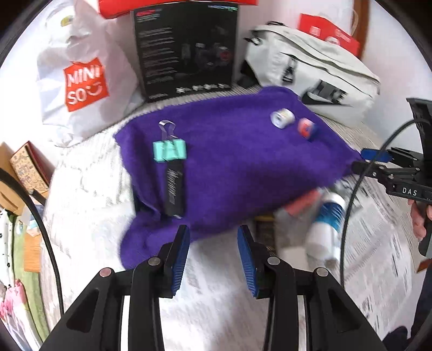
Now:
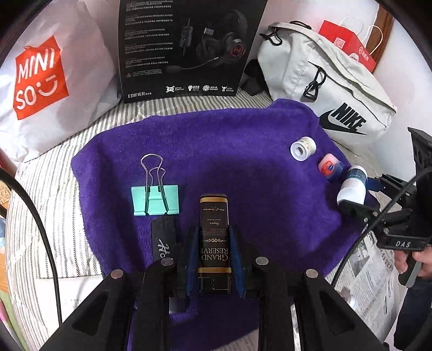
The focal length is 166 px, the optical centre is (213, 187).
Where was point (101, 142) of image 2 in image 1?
[135, 122]
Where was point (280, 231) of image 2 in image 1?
[261, 170]
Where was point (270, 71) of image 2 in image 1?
[256, 66]
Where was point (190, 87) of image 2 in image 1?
[194, 87]
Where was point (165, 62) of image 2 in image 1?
[174, 71]
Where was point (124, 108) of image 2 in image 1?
[148, 106]
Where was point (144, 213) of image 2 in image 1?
[161, 159]
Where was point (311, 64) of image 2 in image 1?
[284, 54]
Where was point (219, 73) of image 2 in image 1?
[215, 74]
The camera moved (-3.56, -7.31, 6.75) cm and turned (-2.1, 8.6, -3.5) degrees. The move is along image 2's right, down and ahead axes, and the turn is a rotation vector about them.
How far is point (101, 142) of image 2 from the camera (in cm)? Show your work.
Match in image 1: (135, 122)
Lens distortion: too large to triangulate
Depth ≈ 13.8 cm
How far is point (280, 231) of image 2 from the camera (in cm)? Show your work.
Match in image 1: (261, 170)
Lens distortion: too large to triangulate
Depth ≈ 15.6 cm
